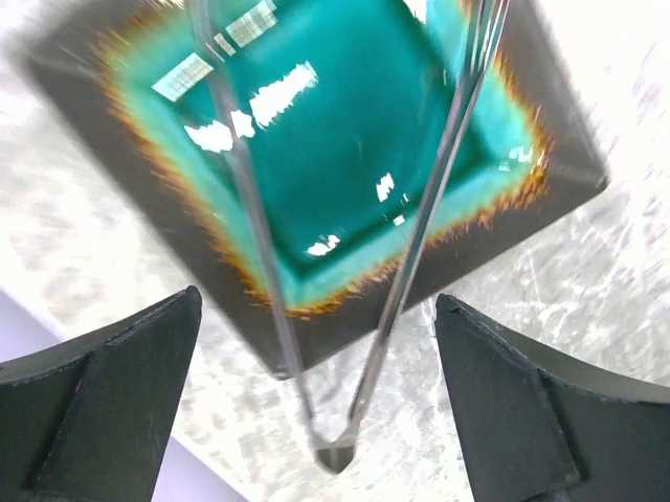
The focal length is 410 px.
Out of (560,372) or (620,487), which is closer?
(620,487)

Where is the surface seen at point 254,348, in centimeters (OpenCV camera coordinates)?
(-4.3, 5.3, 22.6)

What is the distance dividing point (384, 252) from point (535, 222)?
0.08 meters

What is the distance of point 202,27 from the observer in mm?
186

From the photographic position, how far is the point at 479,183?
21.5 centimetres

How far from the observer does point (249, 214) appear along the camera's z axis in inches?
8.56

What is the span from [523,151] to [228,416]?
0.799 ft

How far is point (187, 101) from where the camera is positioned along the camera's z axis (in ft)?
0.65

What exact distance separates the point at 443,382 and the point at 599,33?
219 millimetres

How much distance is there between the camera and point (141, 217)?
19.9 cm

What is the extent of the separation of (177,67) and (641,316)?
312mm

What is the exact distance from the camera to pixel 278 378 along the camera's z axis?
23.2cm

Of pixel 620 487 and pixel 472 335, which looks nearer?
pixel 620 487

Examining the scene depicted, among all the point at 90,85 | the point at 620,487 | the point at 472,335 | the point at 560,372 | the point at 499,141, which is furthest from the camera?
the point at 499,141

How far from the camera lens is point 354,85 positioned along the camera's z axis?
0.20m

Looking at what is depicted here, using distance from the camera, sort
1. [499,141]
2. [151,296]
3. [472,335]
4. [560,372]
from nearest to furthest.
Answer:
[560,372], [472,335], [499,141], [151,296]

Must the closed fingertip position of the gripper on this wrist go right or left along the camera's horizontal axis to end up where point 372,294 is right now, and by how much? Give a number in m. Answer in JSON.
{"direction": "right", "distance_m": 0.027}

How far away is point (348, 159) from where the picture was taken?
21.3cm

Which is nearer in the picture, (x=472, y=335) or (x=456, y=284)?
(x=472, y=335)

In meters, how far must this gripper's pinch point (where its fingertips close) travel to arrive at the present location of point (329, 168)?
0.09

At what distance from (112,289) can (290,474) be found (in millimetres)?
179

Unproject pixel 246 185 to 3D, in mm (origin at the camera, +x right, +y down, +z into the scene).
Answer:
(-45, -36, 214)

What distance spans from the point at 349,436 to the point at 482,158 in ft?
0.67

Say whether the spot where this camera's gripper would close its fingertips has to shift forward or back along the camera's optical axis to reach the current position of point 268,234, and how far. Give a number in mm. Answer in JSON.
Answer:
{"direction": "forward", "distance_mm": 72}

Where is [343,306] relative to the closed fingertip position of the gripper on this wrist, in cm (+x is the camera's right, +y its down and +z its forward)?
(1.2, 1.2, 7.9)

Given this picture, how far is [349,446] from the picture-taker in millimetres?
289

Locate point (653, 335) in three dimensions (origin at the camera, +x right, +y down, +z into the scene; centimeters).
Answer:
(21.3, 5.4, 27.0)
